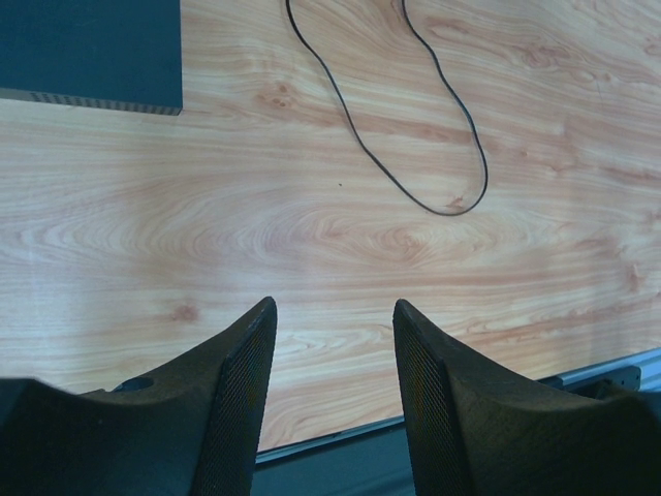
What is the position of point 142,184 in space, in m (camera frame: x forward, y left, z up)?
(0.259, 0.127, 0.043)

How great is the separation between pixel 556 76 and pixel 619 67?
128mm

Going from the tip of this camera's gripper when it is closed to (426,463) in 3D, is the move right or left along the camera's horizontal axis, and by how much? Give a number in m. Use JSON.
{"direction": "right", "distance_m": 0.022}

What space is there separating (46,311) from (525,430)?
277mm

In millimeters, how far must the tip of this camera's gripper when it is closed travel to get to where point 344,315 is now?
196

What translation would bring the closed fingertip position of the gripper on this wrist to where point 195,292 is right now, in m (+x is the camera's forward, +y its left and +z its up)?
(0.133, 0.098, -0.009)

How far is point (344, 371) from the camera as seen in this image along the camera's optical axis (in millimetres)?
347

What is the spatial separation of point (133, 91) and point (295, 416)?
0.262m

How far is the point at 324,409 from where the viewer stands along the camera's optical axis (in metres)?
0.341

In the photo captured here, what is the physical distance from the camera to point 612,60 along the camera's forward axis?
1.613ft

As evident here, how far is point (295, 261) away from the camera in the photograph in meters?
0.316

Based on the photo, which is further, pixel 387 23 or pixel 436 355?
pixel 387 23

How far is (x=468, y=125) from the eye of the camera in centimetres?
38.9

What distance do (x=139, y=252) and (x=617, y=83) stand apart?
578 millimetres

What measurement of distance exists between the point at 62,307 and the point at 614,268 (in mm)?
617

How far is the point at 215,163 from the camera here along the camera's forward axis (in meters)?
0.280

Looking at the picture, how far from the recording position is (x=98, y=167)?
0.246m

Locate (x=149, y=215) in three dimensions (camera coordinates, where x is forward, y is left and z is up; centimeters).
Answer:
(26.3, 12.4, 2.3)

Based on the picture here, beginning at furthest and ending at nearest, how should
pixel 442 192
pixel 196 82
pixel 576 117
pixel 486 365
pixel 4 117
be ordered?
pixel 576 117, pixel 442 192, pixel 196 82, pixel 4 117, pixel 486 365

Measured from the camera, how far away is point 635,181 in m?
0.544

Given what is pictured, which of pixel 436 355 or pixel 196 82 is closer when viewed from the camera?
pixel 436 355

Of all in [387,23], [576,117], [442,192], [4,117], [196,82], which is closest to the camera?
[4,117]

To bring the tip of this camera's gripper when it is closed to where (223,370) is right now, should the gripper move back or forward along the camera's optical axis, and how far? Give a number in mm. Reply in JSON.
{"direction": "back", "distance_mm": 68}

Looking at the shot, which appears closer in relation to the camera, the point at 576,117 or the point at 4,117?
the point at 4,117

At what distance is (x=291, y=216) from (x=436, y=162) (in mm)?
153

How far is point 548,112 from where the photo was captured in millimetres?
444

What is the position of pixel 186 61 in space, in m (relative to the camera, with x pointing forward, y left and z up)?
(0.264, 0.100, 0.125)
